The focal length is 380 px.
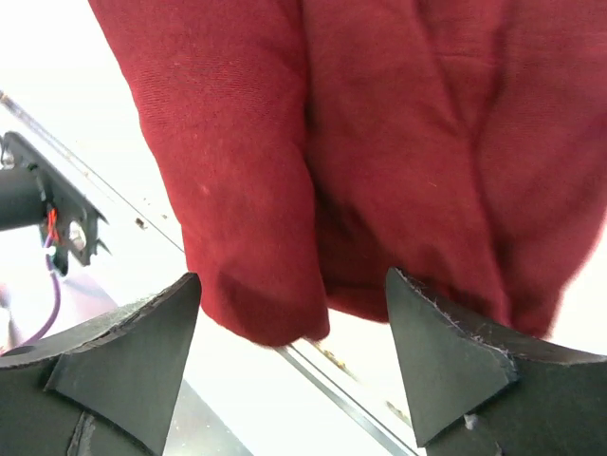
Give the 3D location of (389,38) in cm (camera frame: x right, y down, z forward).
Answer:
(2.8, -6.5, 12.6)

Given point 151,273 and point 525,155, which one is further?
point 151,273

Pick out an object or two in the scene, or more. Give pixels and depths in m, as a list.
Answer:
- metal rail [322, 365]: 0.210 m
- t-shirt [379, 161]: 0.142 m

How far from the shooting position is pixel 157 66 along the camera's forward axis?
0.13m

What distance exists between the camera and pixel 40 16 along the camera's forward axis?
316 millimetres

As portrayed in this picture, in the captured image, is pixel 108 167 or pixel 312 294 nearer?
pixel 312 294

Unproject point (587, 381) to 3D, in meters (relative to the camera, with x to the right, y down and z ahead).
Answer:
(0.034, 0.018, 0.045)

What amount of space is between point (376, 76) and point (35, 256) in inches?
20.99

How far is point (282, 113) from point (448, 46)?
0.194ft

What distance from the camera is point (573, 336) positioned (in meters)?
0.13

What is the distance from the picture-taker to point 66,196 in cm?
36.5

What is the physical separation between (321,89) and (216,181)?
5.4 centimetres

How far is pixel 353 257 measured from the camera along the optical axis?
0.16 metres

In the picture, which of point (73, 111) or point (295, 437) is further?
point (73, 111)

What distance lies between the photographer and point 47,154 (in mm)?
384

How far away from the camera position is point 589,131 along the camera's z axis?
110 millimetres

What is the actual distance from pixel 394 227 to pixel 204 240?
0.242 feet

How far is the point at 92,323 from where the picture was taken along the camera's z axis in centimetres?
9.4
